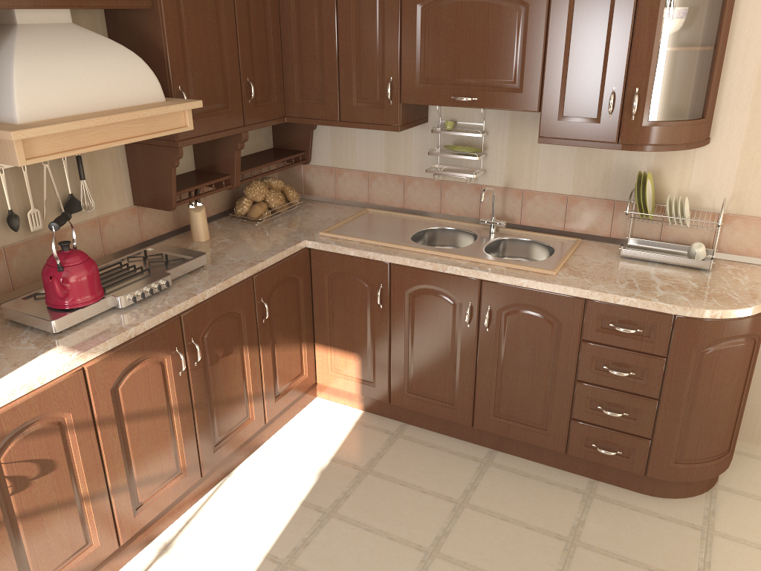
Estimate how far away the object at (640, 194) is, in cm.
266.3
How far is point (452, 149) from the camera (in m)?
2.951
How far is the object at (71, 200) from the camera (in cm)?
246.6
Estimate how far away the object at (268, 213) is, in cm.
330.3
